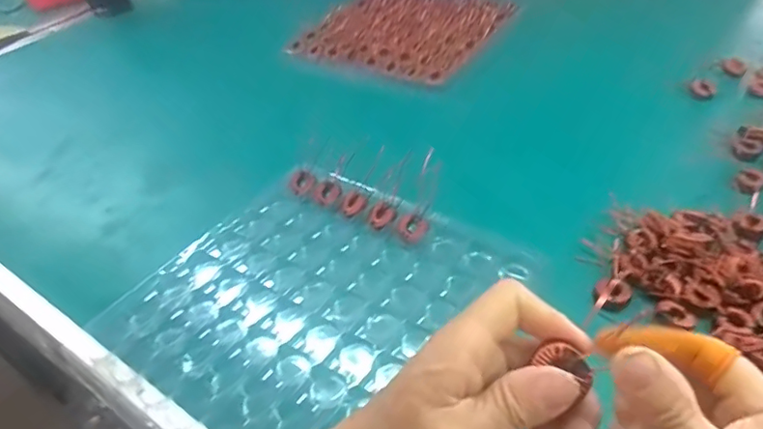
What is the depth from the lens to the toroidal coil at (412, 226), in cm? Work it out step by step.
Opposite edges: (421, 216), (403, 239)
Real span across the line of sight ≈ 2.7 cm
Span in pixels = √((421 - 403)² + (239 - 216)²) = 29 px
Focal length ≈ 540 px
Depth = focal length · real span / span in pixels = 540 · 2.7 / 29 = 50.3 cm
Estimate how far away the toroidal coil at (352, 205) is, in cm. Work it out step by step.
Opposite edges: (344, 214), (365, 195)
Real span across the line of sight ≈ 2.8 cm
Span in pixels = √((365 - 344)² + (214 - 195)²) = 28 px
Depth = focal length · real span / span in pixels = 540 · 2.8 / 28 = 54.0 cm
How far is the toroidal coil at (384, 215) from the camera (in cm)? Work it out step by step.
Opposite edges: (370, 225), (391, 205)
Real span across the line of sight ≈ 2.7 cm
Span in pixels = √((391 - 370)² + (225 - 205)²) = 29 px
Depth = focal length · real span / span in pixels = 540 · 2.7 / 29 = 50.3 cm
